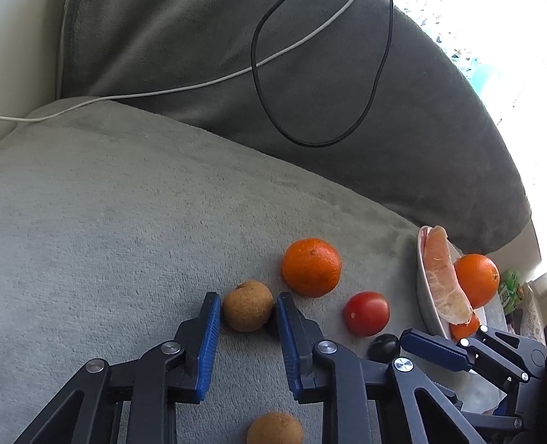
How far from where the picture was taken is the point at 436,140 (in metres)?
0.244

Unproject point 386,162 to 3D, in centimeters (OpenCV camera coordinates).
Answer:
(13.4, -7.0, 27.3)

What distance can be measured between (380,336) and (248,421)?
0.111 m

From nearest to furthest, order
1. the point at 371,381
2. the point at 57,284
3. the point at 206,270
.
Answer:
the point at 371,381, the point at 57,284, the point at 206,270

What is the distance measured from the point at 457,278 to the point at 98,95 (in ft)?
1.362

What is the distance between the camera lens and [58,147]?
4.88 inches

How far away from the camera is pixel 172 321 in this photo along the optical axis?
0.107 metres

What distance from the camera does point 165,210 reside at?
0.142 metres

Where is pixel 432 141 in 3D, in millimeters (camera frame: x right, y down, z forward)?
(188, -96, 247)

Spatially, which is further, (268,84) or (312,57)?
(268,84)

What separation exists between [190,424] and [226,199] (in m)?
0.139

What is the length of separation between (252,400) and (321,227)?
0.140 m

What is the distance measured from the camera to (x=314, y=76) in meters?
0.195

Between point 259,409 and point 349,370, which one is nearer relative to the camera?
point 349,370

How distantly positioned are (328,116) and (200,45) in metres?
0.134

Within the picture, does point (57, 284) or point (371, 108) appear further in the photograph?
point (371, 108)

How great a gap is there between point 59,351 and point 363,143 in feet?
0.977

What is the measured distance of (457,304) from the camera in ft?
0.622

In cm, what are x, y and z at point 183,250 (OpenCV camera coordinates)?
(-4.9, 1.6, 13.3)

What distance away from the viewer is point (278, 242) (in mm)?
171

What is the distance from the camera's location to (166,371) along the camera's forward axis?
6.1 cm

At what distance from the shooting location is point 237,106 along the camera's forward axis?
215 mm

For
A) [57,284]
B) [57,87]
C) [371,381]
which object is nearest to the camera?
[371,381]
